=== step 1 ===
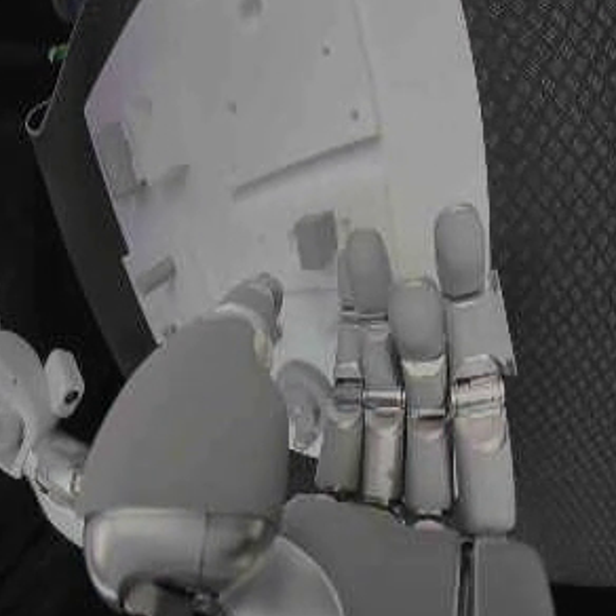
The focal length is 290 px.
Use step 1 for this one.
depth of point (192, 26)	0.154 m
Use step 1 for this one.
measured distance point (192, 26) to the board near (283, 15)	0.076 m
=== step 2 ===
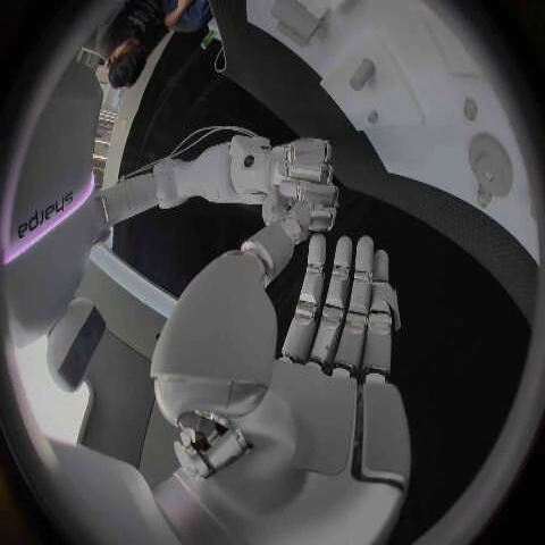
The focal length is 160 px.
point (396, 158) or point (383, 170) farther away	Point (383, 170)
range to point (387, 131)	0.184 m
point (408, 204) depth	0.346 m
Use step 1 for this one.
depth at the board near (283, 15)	0.126 m
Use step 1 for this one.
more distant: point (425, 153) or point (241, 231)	Point (241, 231)
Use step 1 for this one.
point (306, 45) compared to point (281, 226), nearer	Point (306, 45)
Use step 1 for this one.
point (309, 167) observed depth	0.166 m
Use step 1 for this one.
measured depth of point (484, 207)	0.124 m
